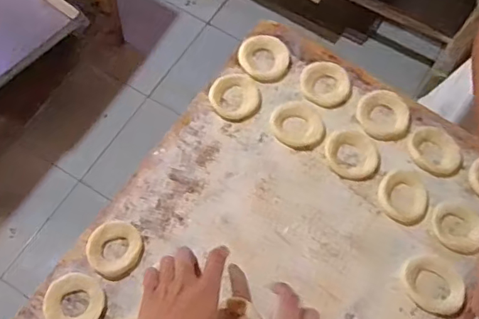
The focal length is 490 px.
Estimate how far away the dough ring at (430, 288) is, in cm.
57.9
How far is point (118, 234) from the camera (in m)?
0.57
